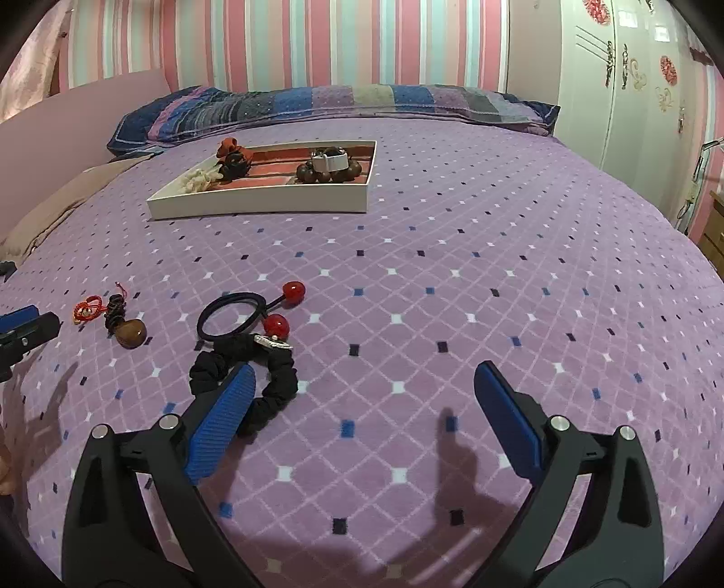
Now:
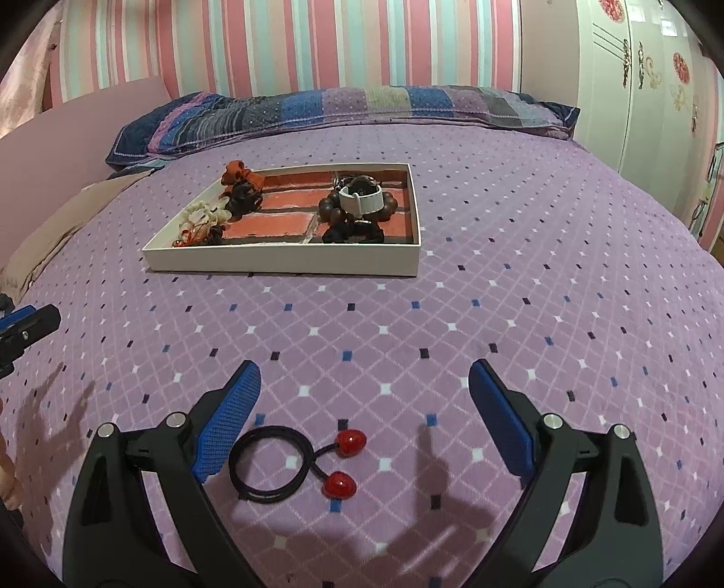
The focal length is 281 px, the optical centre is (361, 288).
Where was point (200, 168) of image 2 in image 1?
[197, 152]
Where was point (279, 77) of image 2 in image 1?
[275, 73]
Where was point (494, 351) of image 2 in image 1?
[422, 256]
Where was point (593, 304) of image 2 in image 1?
[531, 239]
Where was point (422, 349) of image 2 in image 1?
[360, 252]
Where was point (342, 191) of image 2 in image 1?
[315, 157]
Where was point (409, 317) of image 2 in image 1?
[354, 234]
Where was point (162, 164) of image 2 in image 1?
[161, 150]
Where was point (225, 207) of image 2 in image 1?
[218, 171]
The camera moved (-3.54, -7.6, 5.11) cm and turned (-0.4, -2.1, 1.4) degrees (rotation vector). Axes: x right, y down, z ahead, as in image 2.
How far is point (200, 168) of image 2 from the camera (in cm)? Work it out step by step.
Same point in image 1: (197, 152)
Lens distortion: too large to triangulate
Estimated depth ≈ 64.6 cm
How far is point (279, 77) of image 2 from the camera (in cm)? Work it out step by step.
Same point in image 1: (275, 73)
Lens distortion: too large to triangulate
Estimated depth ≈ 122.9 cm
